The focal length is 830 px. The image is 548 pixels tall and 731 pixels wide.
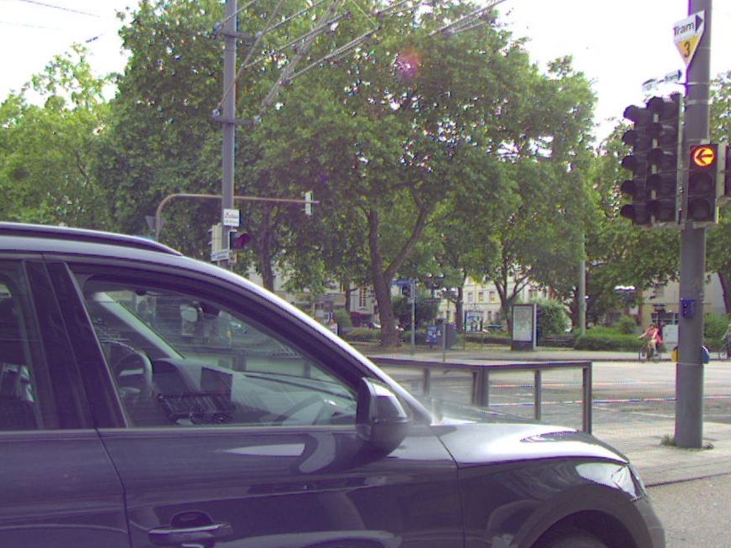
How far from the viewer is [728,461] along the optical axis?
8564 mm

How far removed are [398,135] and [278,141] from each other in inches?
266

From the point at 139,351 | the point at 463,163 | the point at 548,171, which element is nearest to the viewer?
the point at 139,351

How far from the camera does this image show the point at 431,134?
37.9 m

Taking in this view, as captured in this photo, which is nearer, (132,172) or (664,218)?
(664,218)

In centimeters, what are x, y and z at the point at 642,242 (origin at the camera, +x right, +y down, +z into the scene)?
(2314, -252, 7749)

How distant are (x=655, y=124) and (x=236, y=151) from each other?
34.1m

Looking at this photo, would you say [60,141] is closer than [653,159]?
No

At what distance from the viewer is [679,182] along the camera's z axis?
9.77 m

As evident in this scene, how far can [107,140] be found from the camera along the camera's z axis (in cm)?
4176

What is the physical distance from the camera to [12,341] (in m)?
1.86

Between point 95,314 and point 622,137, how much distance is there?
8.10 metres

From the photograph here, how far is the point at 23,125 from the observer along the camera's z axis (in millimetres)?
49142

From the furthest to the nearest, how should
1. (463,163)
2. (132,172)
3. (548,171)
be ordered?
(132,172), (548,171), (463,163)

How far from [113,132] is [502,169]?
1989 centimetres

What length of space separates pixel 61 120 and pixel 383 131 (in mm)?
21614

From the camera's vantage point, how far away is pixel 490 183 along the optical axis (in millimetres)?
38053

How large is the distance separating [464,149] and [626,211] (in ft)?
88.5

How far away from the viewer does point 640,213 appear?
398 inches

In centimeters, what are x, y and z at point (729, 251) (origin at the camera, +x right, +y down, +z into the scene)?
(2830, -160, 7315)

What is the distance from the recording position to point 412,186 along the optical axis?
150 ft

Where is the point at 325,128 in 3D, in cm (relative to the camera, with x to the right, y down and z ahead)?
(-178, -580, 3500)

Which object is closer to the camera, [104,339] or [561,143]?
[104,339]
